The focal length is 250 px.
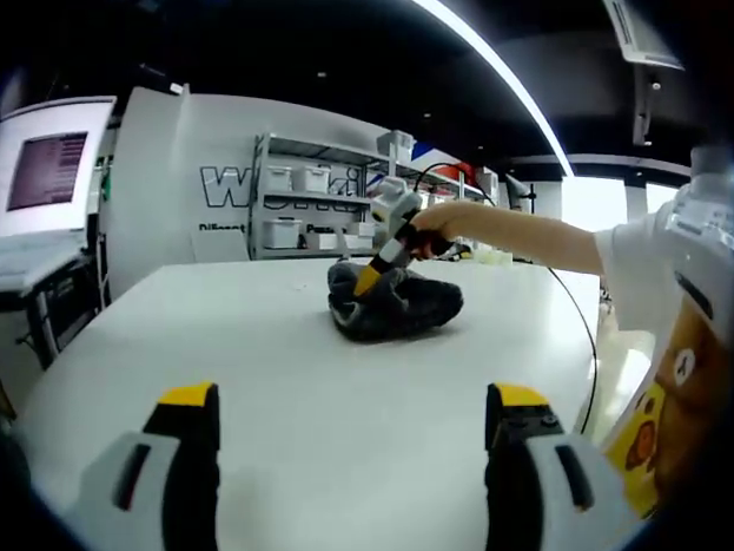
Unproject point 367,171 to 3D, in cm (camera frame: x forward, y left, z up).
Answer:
(334.9, 0.0, 148.4)

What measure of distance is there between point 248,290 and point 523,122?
5.093 meters

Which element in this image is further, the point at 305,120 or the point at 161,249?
the point at 305,120

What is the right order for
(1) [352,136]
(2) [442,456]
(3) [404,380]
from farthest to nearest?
(1) [352,136] → (3) [404,380] → (2) [442,456]

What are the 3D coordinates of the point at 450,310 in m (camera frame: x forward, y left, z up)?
(0.360, -0.127, -0.053)

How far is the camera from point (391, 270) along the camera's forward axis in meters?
0.382

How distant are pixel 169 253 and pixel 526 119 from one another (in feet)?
18.496

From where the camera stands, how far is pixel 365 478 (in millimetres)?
113

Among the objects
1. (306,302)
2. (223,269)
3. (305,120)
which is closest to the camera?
(306,302)

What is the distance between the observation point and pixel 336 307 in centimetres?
38.9

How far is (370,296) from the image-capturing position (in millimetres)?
352

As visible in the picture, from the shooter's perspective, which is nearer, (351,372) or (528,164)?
(351,372)

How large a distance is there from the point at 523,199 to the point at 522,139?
3200 millimetres

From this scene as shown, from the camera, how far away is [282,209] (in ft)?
8.375

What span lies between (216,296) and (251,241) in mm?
2151

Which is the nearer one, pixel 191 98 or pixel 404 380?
pixel 404 380

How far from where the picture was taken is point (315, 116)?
9.017ft

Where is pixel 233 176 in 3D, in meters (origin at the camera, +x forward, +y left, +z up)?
(2.140, 1.363, 1.014)

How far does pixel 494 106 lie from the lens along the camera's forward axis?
10.170 ft

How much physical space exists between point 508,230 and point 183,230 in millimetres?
2548

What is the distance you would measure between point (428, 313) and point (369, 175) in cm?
341.5

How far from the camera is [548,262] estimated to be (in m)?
0.335

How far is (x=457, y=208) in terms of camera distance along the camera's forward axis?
0.372 metres
